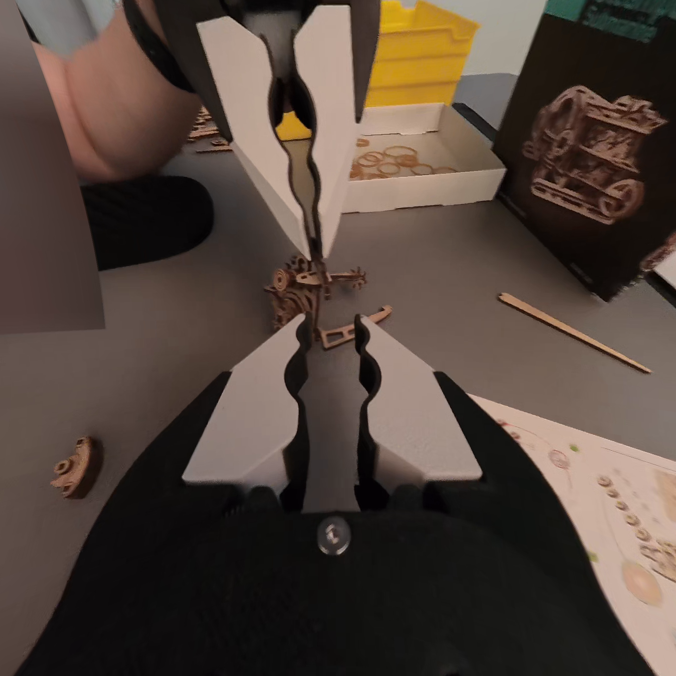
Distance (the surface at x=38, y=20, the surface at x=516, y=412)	116.3 in
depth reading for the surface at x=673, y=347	8.0 in
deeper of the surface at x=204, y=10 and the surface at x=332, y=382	the surface at x=332, y=382
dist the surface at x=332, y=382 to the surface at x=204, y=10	7.3 in
